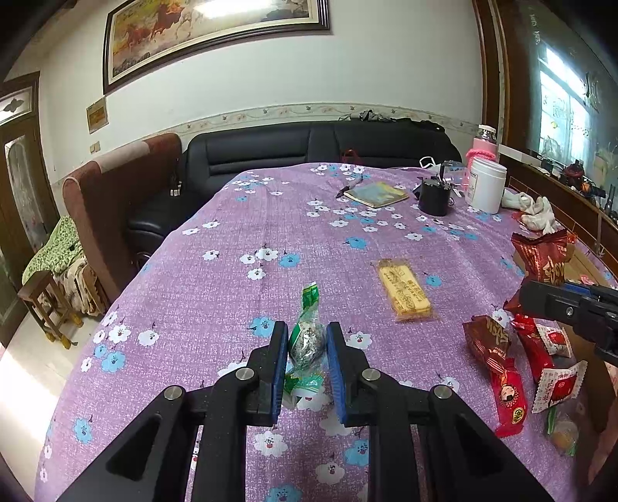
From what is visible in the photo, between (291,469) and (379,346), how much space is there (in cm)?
11.5

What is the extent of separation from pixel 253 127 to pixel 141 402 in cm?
157.6

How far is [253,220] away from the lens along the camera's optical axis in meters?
0.353

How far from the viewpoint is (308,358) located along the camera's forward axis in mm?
108

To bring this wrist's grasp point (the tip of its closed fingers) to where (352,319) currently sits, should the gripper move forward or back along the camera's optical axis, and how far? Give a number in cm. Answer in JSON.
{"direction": "forward", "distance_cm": 7.0}

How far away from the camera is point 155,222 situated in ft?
3.263

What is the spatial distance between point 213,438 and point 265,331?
0.145 m

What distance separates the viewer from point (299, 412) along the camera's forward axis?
5.36 inches

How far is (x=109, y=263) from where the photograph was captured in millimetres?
907

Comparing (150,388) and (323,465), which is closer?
(323,465)

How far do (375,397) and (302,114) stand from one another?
1.692 meters

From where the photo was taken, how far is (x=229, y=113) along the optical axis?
1.357 metres

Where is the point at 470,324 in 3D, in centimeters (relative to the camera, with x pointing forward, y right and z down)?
(14.8, 12.8, 4.5)

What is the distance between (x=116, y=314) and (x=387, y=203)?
1.448 feet

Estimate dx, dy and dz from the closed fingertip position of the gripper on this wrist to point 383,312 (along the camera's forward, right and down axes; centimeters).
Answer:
(7.5, 7.2, 0.7)

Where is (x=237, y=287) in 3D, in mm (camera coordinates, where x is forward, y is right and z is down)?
(239, -70, 21)

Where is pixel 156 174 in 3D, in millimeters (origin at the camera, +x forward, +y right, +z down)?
(1184, -924, -573)

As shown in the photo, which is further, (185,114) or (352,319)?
(185,114)

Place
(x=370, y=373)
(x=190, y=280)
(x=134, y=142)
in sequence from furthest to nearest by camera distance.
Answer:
(x=134, y=142), (x=190, y=280), (x=370, y=373)

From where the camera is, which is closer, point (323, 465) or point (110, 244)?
point (323, 465)

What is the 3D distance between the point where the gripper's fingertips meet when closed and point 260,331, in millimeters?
76

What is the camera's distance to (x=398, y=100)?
1.265m

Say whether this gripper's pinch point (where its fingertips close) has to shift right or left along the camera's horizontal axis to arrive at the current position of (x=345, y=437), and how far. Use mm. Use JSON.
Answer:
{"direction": "right", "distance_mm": 26}

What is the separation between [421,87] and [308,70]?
80.8cm

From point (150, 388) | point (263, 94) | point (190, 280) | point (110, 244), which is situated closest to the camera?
point (150, 388)

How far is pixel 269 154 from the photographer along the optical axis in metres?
1.313

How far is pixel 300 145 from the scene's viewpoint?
1.285m
